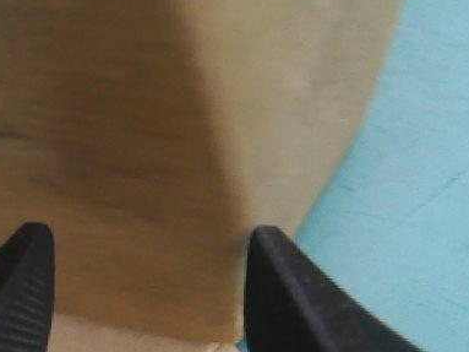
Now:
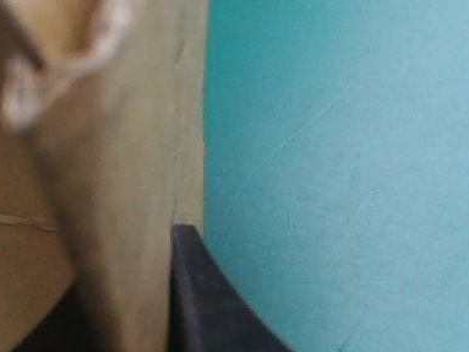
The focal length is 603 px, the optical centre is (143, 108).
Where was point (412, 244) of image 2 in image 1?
out of view
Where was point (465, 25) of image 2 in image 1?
out of view
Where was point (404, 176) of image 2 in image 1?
out of view
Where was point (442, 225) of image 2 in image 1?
out of view
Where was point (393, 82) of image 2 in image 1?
out of view
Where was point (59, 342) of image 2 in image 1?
on the gripper
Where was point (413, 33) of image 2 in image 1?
out of view
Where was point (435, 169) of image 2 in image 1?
out of view
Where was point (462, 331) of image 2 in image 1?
out of view
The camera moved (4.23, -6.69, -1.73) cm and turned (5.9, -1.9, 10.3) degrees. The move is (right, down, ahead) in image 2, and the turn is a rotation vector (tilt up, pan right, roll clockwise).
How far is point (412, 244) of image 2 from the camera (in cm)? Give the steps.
Same point in image 1: out of view, so can't triangulate
Depth by eye ≈ 25.2 cm
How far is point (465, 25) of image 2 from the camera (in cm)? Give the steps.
Same point in image 1: out of view, so can't triangulate
Depth by eye ≈ 28.6 cm
